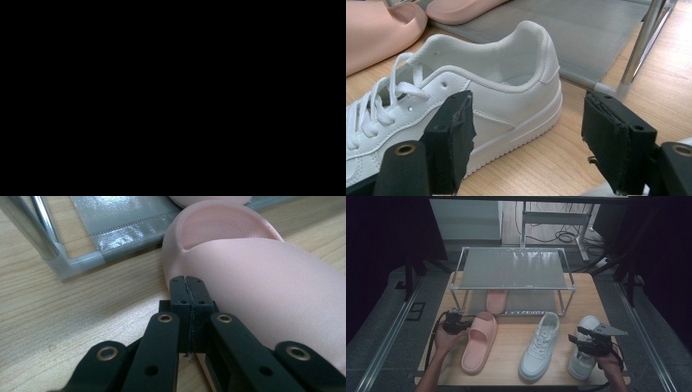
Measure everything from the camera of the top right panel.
What is the distance between point [671, 92] and point [595, 69], measured point to point?
[a] 0.091m [b] 0.177m
[a] 0.091m

Please tell me the depth of the rack leg at [647, 27] as seen from the camera.
[a] 0.119m [b] 0.043m [c] 0.198m [d] 0.072m
[c] 0.198m

So how far away from us is point [655, 66] in this picture?
[a] 0.205m [b] 0.305m
[b] 0.305m

Is point [595, 69] further back in the scene than point [527, 9]?
[a] Yes [b] No
[b] No

camera to point [581, 192] distance pls
[a] 0.121m [b] 0.328m [c] 0.074m [d] 0.200m
[d] 0.200m

Could you estimate how far point [677, 28] is from the camera?
[a] 0.226m [b] 0.907m [c] 0.571m [d] 0.360m
[d] 0.360m

